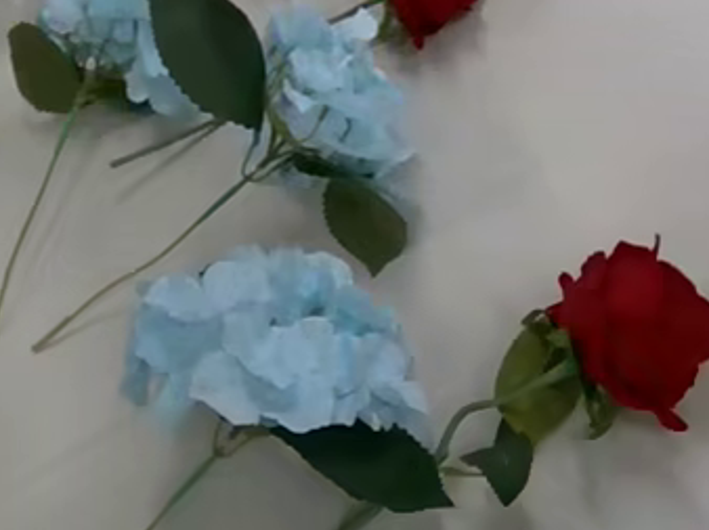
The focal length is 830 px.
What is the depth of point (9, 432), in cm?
53.9
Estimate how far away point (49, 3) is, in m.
0.64
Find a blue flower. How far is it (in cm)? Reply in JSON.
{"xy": [294, 340], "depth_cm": 38.8}
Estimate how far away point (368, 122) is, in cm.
46.6
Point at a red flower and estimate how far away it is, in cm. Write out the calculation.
Position in the image: (636, 325)
Endpoints: (583, 265), (690, 387)
Size in the image = √((690 − 583)² + (387 − 265)²) = 162 px
Real size ≈ 7.2 cm
Depth = focal length × real size / size in the image = 830 × 7.2 / 162 = 36.9 cm
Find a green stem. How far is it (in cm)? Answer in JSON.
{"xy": [349, 526], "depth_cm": 41.8}
